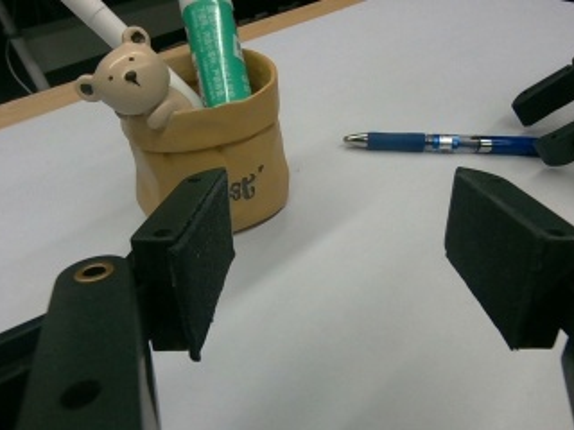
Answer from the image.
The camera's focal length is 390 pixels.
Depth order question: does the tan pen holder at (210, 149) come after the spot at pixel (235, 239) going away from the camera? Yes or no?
No.
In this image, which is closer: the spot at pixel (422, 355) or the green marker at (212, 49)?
The spot at pixel (422, 355).
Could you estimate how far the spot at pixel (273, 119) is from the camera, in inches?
7.4 inches.
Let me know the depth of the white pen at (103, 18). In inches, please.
7.2 inches.
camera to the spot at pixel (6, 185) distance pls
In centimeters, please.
27.3 centimeters.
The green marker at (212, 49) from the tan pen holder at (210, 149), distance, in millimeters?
50 millimeters.
